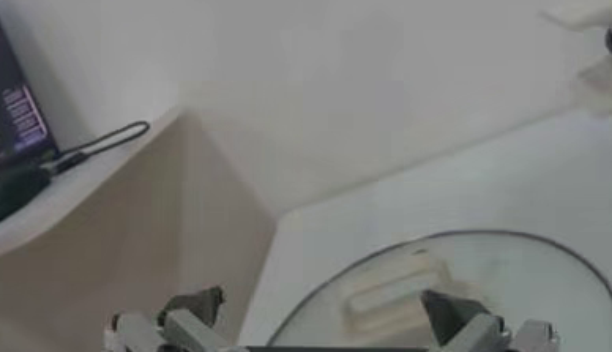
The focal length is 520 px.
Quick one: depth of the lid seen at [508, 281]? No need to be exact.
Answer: Depth: 41 cm.
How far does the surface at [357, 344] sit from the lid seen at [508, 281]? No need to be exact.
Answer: I'd say 13 cm.
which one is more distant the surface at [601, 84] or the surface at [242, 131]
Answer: I'd go with the surface at [242, 131].
